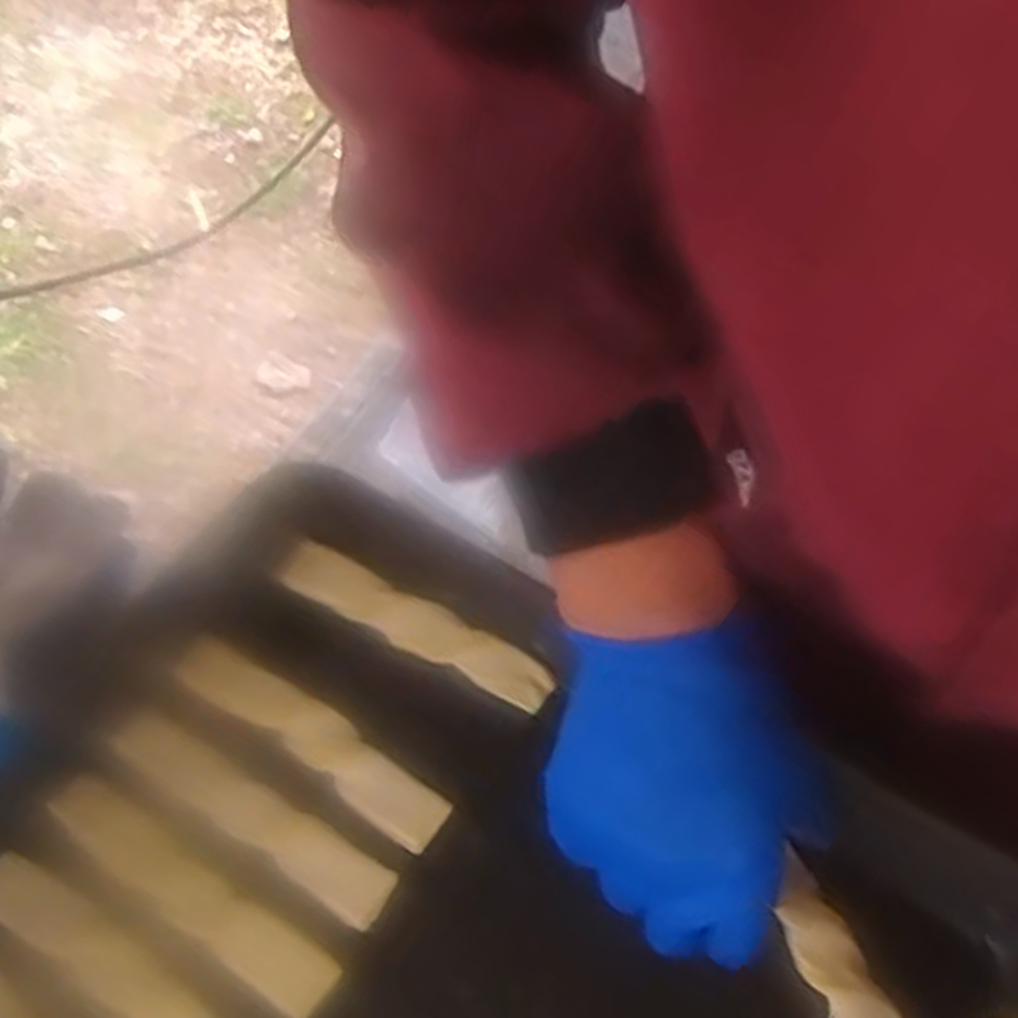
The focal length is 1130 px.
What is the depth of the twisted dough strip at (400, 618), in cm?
53.2
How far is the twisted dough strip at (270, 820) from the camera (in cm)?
48.3
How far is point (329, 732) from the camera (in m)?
0.490
